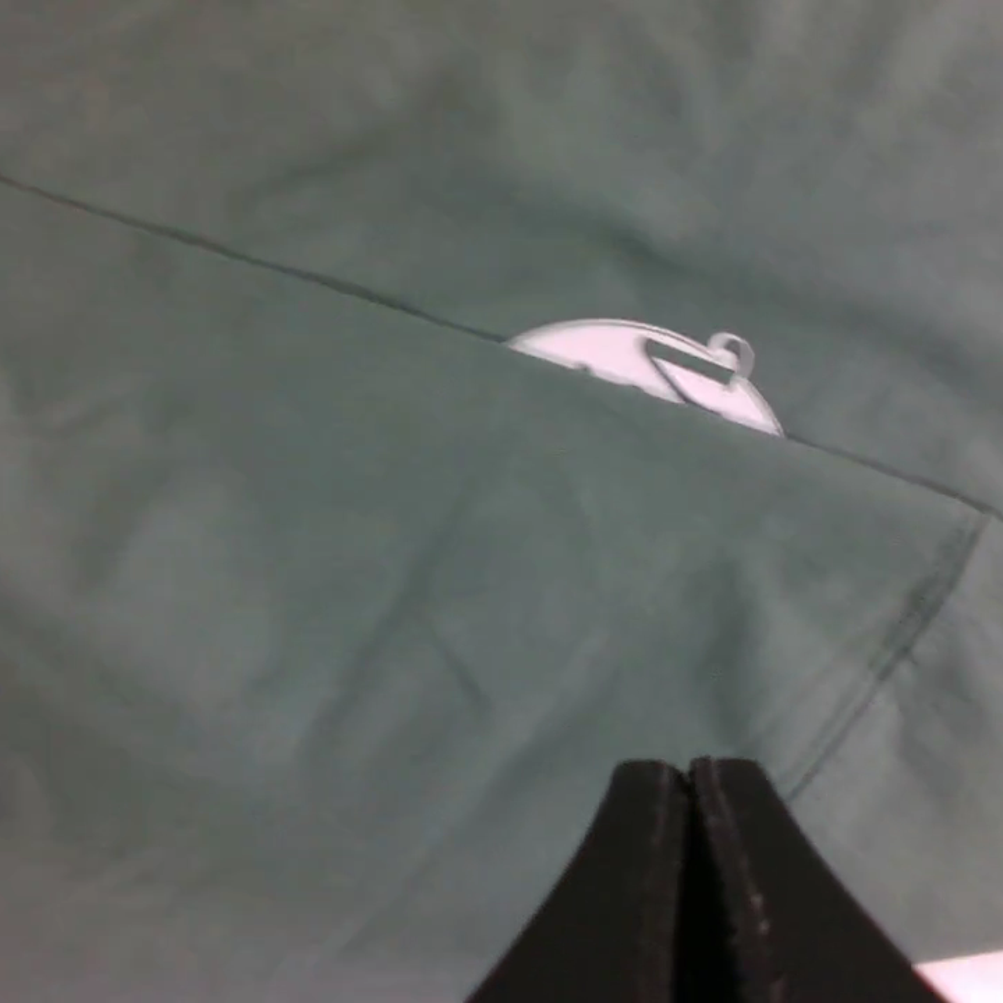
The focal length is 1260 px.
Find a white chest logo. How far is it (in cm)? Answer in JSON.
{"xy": [649, 368], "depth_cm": 26.1}
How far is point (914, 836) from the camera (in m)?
0.256
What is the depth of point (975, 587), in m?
0.259
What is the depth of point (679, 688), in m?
0.256
